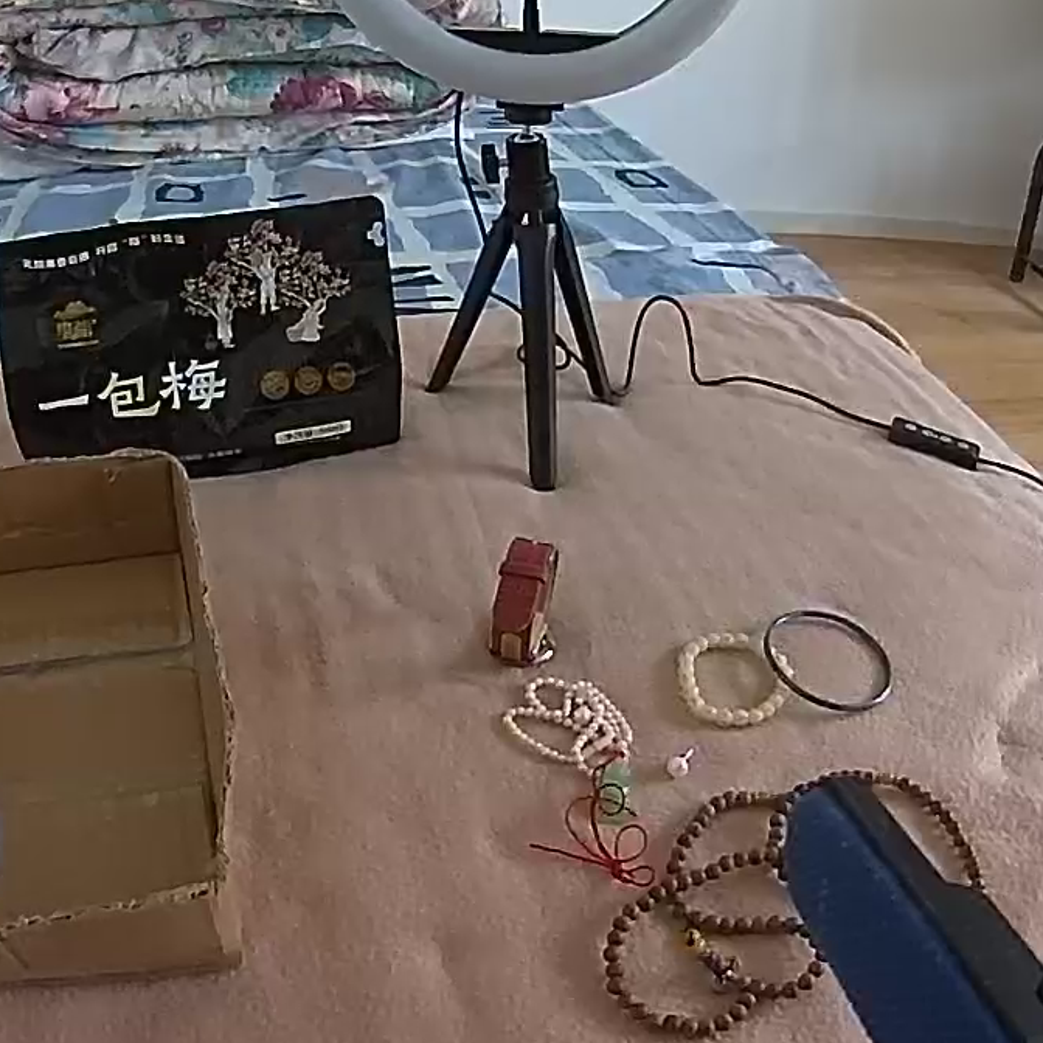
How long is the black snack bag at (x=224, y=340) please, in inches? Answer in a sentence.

Taking its longest dimension, the black snack bag at (x=224, y=340) measures about 9.2 inches.

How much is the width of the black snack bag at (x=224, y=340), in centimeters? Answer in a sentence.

From the image, the width of the black snack bag at (x=224, y=340) is estimated at 15.4 centimeters.

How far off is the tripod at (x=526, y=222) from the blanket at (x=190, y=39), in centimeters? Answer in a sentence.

The segment joining the blanket at (x=190, y=39) and the tripod at (x=526, y=222) has a length of 81.8 centimeters.

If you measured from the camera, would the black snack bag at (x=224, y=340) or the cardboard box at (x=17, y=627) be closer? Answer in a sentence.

Comparing the black snack bag at (x=224, y=340) with the cardboard box at (x=17, y=627), the nearer to the camera is the cardboard box.

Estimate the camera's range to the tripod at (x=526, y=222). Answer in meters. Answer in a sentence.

The tripod at (x=526, y=222) appears at a camera distance of 0.544 meters.

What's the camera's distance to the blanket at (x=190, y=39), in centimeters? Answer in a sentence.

In camera coordinates, the blanket at (x=190, y=39) has a depth of 114.1 centimeters.

